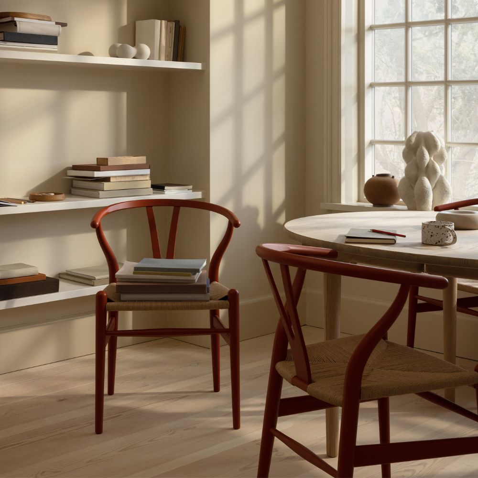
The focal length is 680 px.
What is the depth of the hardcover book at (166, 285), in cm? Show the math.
Endpoints: (116, 281), (206, 281)
Actual span ≈ 32.6 cm
Span in pixels = 206 − 116 = 90 px
Distance from the camera = focal length × actual span / span in pixels = 680 × 32.6 / 90 = 246.3 cm
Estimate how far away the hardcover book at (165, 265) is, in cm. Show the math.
Endpoints: (135, 265), (204, 267)
Actual span ≈ 25.7 cm
Span in pixels = √((204 − 135)² + (267 − 265)²) = 69 px
Distance from the camera = focal length × actual span / span in pixels = 680 × 25.7 / 69 = 253.3 cm
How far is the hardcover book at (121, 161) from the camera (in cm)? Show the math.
Endpoints: (96, 161), (146, 159)
Actual span ≈ 23.8 cm
Span in pixels = √((146 − 96)² + (161 − 159)²) = 50 px
Distance from the camera = focal length × actual span / span in pixels = 680 × 23.8 / 50 = 323.7 cm
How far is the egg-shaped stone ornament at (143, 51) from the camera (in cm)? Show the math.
Endpoints: (142, 43), (142, 59)
Actual span ≈ 7.9 cm
Span in pixels = 59 − 43 = 16 px
Distance from the camera = focal length × actual span / span in pixels = 680 × 7.9 / 16 = 335.8 cm
